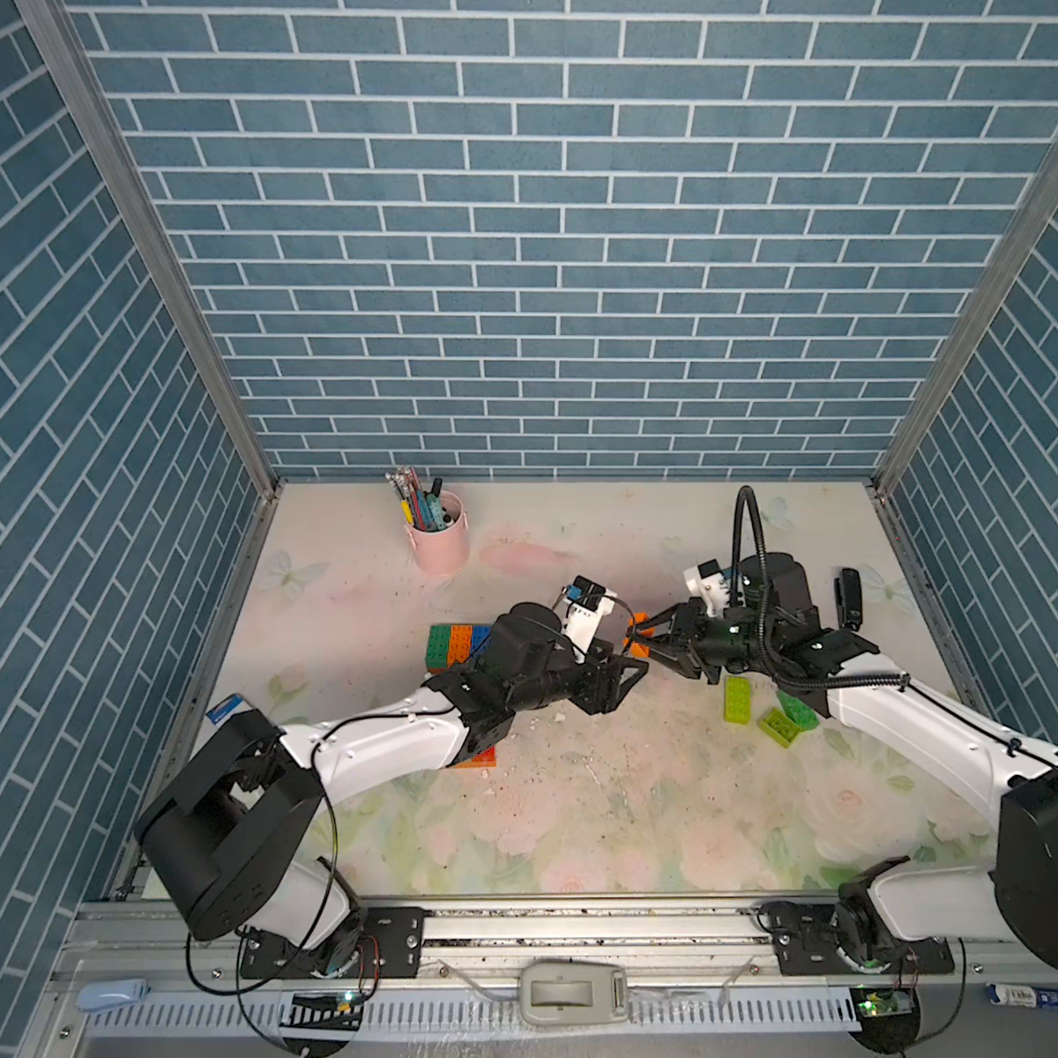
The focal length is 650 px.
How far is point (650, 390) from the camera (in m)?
1.11
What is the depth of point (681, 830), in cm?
83.9
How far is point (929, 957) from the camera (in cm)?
74.4
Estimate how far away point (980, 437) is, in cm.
100.9
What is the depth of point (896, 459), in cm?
122.0
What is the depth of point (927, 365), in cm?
108.2
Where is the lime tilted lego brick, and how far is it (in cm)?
(775, 723), 91.2 cm
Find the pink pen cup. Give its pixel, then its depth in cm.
(437, 552), 105.5 cm
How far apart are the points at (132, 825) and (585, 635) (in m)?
0.68
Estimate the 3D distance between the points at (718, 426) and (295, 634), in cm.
80.5
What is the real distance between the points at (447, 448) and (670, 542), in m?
0.45
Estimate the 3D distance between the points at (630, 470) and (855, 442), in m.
0.42
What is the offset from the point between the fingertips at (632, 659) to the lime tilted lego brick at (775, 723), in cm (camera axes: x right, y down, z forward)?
21.2, 10.7, 9.5
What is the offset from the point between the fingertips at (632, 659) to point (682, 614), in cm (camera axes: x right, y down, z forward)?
5.3, -6.2, -4.9
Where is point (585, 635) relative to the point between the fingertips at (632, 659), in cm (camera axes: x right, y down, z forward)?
-6.3, -4.2, -7.6
